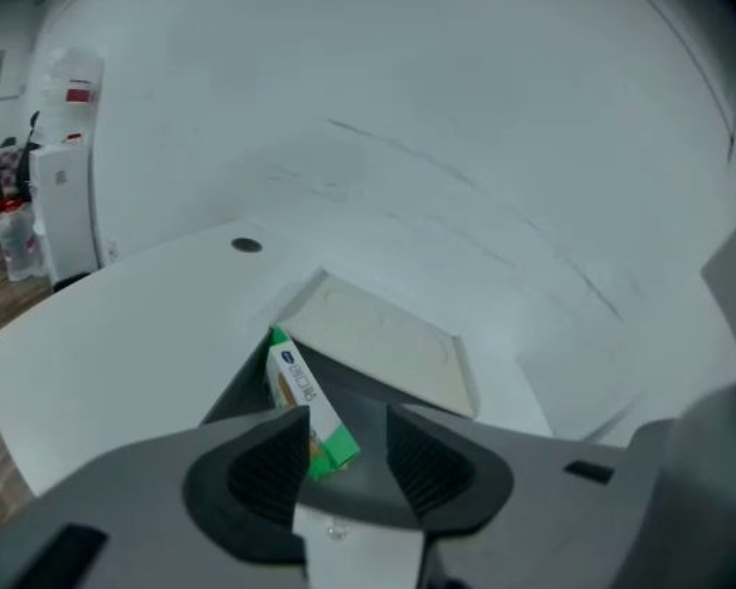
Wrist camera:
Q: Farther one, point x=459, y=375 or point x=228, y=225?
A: point x=228, y=225
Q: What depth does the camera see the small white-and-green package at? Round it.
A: about 14 centimetres
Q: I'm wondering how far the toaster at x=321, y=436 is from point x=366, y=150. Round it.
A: I don't see any toaster in this image.
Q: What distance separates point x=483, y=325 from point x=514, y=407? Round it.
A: about 22 centimetres
